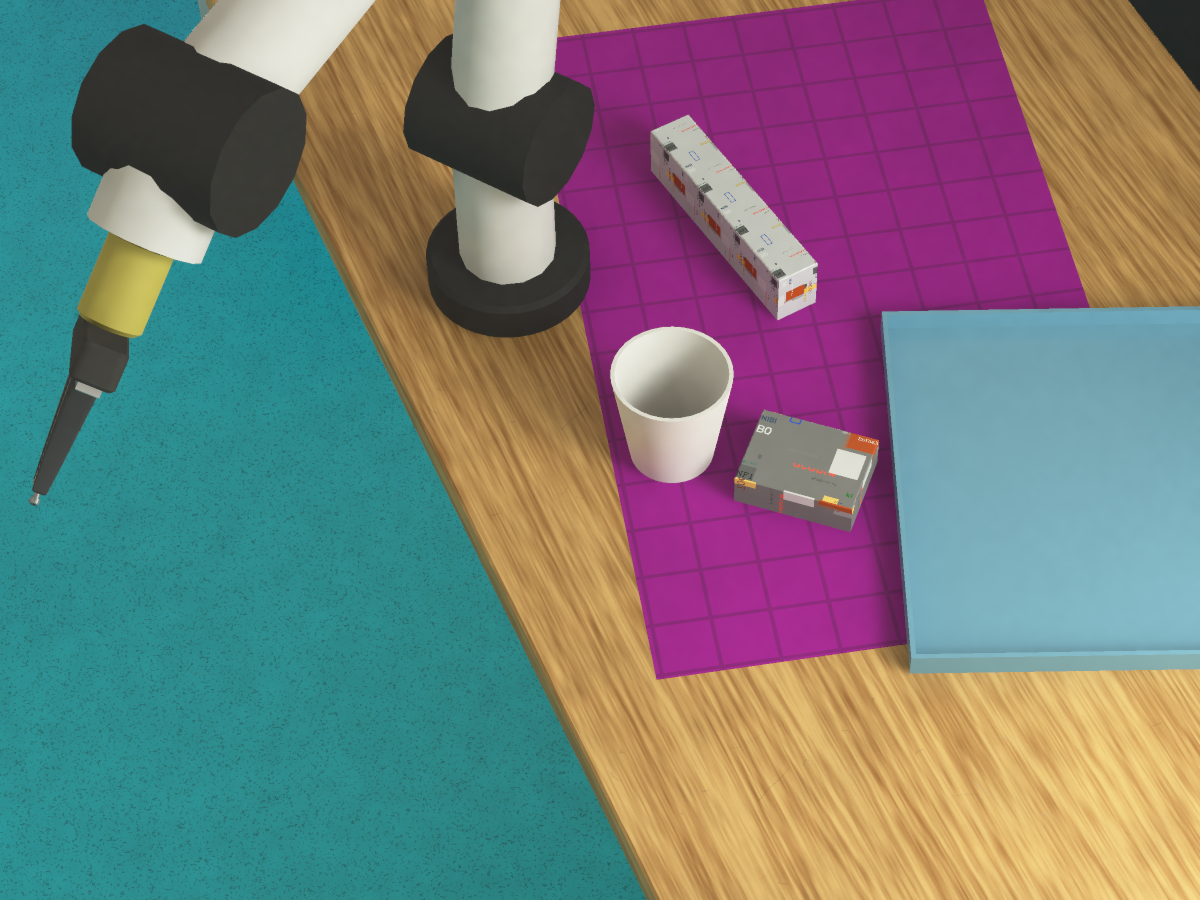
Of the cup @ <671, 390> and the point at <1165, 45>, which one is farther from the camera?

point at <1165, 45>

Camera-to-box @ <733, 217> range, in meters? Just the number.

2.24

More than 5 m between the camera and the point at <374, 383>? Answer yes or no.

No.

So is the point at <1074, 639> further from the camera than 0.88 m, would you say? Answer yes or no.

Yes.

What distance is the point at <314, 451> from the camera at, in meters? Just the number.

3.23

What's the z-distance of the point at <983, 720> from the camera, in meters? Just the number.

2.01

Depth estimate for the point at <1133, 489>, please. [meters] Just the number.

2.12

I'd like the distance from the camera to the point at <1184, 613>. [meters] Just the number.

2.06

